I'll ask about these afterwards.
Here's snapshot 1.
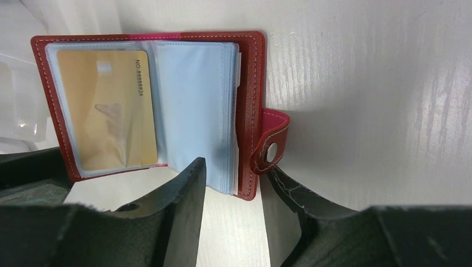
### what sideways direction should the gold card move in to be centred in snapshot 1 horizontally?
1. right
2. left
1

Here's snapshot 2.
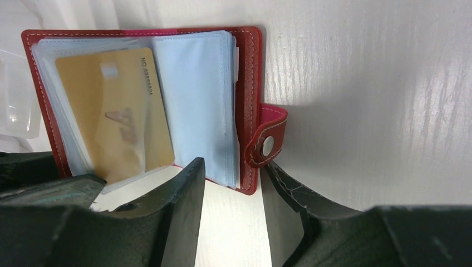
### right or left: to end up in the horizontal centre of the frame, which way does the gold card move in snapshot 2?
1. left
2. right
2

